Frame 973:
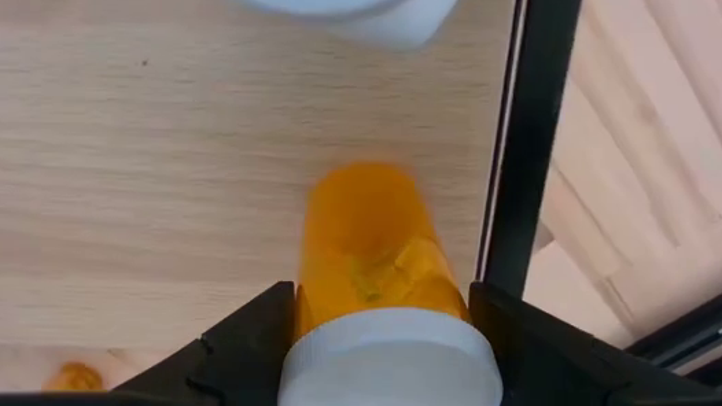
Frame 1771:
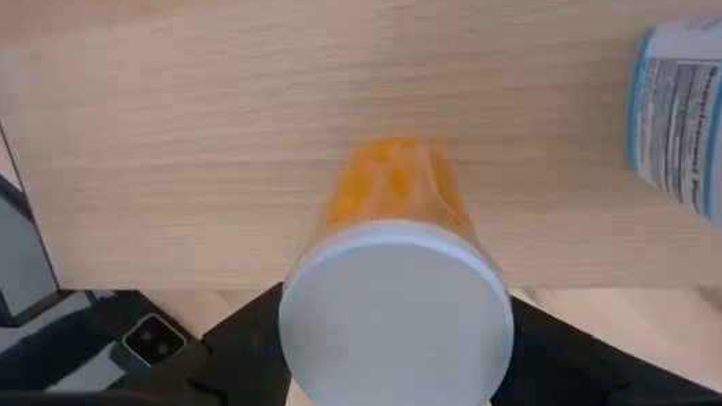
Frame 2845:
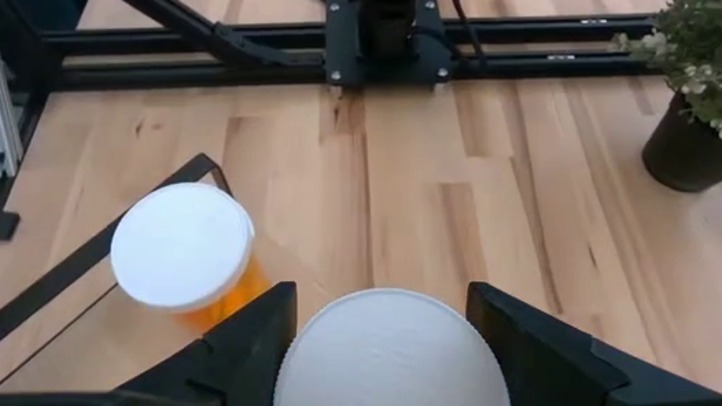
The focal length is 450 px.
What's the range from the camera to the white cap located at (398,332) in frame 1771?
About 0.081 m
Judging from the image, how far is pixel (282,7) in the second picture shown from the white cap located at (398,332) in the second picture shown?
About 0.125 m
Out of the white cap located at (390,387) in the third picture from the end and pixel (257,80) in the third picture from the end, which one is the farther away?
Pixel (257,80) in the third picture from the end
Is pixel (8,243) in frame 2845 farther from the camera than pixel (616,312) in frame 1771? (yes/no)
Yes
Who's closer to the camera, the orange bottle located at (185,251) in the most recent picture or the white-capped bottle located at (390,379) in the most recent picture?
The white-capped bottle
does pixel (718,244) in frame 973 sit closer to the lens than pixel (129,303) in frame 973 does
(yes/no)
No
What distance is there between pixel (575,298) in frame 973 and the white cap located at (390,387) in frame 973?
About 0.293 m
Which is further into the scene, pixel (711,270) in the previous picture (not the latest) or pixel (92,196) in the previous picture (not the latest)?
Pixel (92,196) in the previous picture (not the latest)
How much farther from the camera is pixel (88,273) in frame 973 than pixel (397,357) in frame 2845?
0.076 m
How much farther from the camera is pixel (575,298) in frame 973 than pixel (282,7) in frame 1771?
0.170 m
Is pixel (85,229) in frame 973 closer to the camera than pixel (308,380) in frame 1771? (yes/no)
No
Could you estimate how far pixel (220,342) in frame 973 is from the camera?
About 0.071 m
